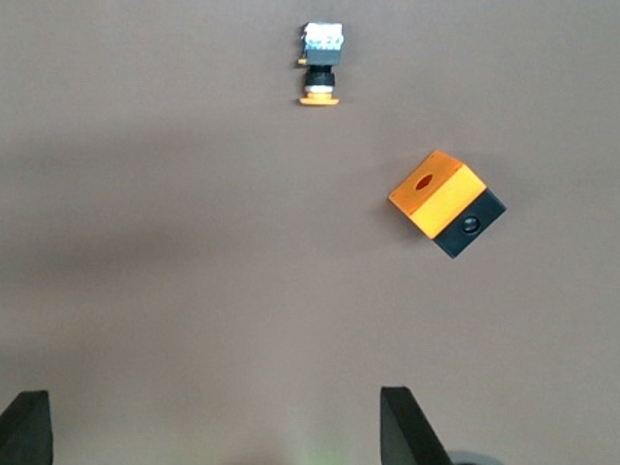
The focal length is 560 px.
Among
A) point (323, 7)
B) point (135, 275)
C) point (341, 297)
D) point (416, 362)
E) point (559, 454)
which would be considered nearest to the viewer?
point (323, 7)

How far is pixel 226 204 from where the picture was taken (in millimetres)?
584

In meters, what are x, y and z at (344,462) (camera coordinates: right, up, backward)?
(0.040, -0.284, -0.719)

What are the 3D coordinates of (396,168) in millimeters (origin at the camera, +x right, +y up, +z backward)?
(89, 68, -598)

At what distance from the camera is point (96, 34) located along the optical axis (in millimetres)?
508

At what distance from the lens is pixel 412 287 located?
64.8cm

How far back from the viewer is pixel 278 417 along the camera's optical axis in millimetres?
683

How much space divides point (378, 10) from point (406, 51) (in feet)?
0.16

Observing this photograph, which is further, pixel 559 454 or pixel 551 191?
pixel 559 454

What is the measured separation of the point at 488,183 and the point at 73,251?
0.45 m

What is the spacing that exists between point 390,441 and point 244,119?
45.0 cm

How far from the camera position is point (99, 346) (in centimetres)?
61.7

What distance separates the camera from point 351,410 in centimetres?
69.3

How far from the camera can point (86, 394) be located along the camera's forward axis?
0.64m

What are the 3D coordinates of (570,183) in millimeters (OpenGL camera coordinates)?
(279, 54, -632)

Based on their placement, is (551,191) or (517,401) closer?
(551,191)

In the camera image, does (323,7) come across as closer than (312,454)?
Yes

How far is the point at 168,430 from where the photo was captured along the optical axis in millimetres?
667

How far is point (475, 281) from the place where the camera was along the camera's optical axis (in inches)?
25.84

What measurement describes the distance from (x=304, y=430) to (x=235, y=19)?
480 mm

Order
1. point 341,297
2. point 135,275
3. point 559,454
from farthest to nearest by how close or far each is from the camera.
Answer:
point 559,454 > point 341,297 > point 135,275

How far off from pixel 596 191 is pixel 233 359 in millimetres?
441

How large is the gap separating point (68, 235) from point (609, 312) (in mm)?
619
